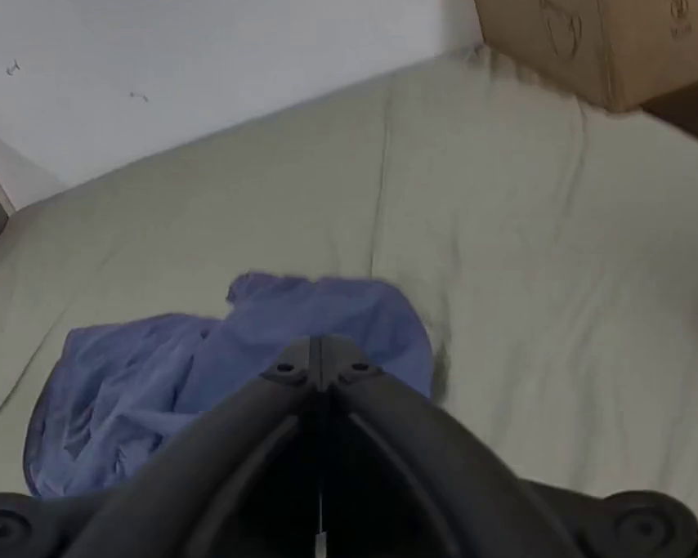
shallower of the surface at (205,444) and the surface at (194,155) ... the surface at (205,444)
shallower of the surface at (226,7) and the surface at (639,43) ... the surface at (639,43)
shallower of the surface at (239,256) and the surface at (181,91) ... the surface at (239,256)
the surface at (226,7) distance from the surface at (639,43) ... 36.2 inches
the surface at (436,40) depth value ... 42.4 inches
